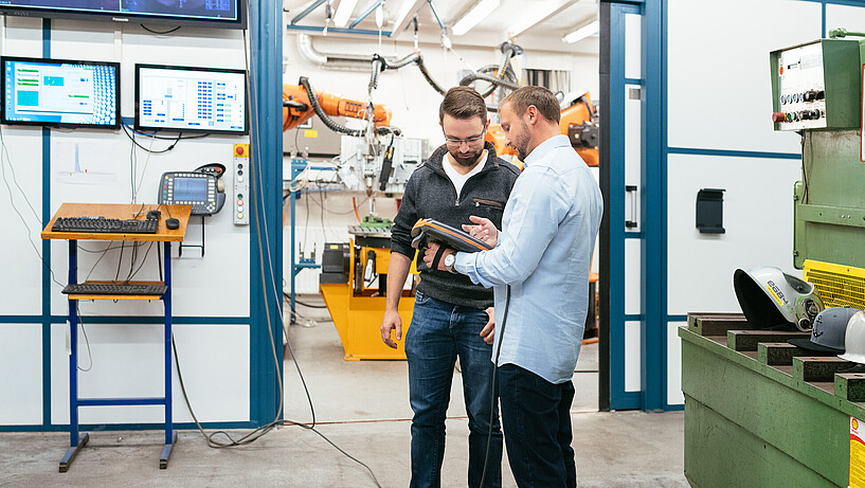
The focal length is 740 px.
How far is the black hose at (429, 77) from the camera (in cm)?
545.3
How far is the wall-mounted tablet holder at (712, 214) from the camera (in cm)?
420.3
